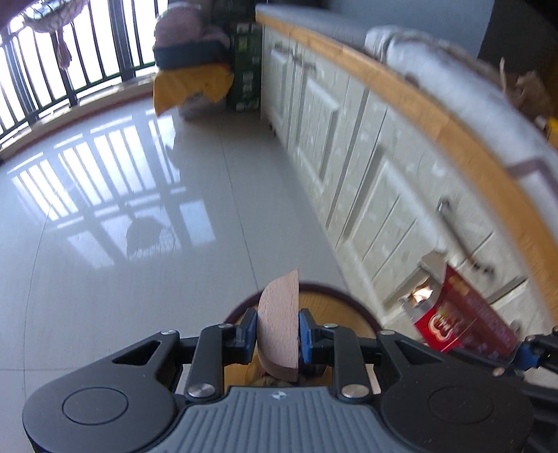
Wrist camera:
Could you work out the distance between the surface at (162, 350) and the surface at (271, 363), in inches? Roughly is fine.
2 in

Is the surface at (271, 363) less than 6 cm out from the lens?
no

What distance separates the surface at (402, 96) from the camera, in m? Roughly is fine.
0.24 m

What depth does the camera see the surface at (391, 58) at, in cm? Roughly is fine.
22 cm

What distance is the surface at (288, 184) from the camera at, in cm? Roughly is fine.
85 cm

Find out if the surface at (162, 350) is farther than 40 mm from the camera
yes

